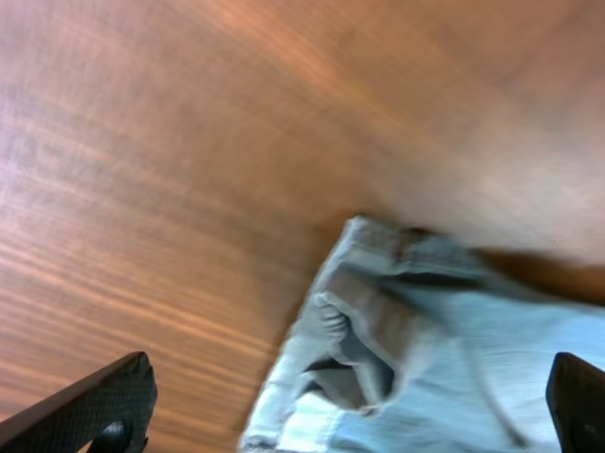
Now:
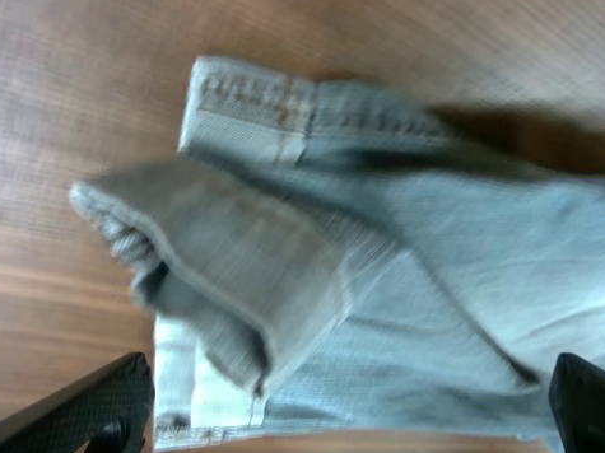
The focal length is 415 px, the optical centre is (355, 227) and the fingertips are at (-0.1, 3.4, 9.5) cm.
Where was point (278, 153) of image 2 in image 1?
[390, 273]
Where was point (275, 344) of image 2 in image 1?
[398, 382]
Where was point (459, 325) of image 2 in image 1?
[477, 389]
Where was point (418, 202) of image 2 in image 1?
[464, 308]
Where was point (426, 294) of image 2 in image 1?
[460, 366]
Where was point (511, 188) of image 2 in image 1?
[519, 305]
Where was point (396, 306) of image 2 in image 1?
[440, 371]
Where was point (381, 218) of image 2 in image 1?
[438, 316]
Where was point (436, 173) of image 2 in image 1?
[476, 292]
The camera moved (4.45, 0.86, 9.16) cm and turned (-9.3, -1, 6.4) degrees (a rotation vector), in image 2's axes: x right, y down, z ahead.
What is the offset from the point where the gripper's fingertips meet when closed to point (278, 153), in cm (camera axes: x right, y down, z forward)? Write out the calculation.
Match in image 1: (390, 273)
Lens distortion: small
Corrected for the turn = (390, 273) rotated by (9.3, 1, -6.4) degrees = (398, 201)
Parallax in x = 398 - 278 = 120 px
Pixels from centre = 398 - 355 = 43 px
Depth = (focal length * move right - pixels from centre * move ahead) / parallax = (415 * 4.45 - 43 * 9.16) / 120 = (1846.75 - 393.88) / 120 = 1452.87 / 120 = 12.1 cm
Right of the camera = (x - centre x) * depth / focal length = (278 - 355) * 12.1 / 415 = -2.2 cm
Down from the camera = (y - centre y) * depth / focal length = (153 - 227) * 12.1 / 415 = -2.2 cm
From the fingertips = (right, down, depth) - fingertips = (-2.2, -2.2, 12.1) - (-0.1, 3.4, 9.5) = (-2.1, -5.6, 2.6) cm
If I closed now, would that point be between the fingertips? no
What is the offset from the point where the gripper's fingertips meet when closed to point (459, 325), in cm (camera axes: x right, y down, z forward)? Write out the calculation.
Match in image 1: (477, 389)
Lens distortion: small, but the parallax is too slight for a reliable depth
Depth ≈ 18.2 cm
Right of the camera = (x - centre x) * depth / focal length = (459 - 355) * 18.2 / 415 = 4.6 cm
Down from the camera = (y - centre y) * depth / focal length = (325 - 227) * 18.2 / 415 = 4.3 cm
From the fingertips = (right, down, depth) - fingertips = (4.6, 4.3, 18.2) - (-0.1, 3.4, 9.5) = (4.7, 0.9, 8.7) cm
If I closed now, would that point be between the fingertips? no
